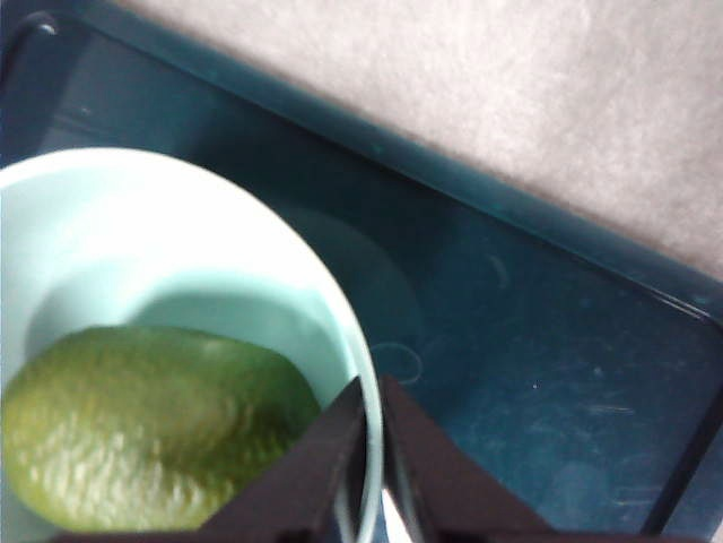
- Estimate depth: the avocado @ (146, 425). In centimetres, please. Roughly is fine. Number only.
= 11
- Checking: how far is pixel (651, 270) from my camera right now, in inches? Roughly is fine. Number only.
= 6
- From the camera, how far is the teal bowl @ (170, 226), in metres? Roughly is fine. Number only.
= 0.13
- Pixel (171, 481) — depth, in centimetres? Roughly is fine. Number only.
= 11
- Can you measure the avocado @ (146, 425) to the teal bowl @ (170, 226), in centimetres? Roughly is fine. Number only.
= 5
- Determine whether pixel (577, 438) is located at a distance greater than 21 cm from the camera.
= Nope
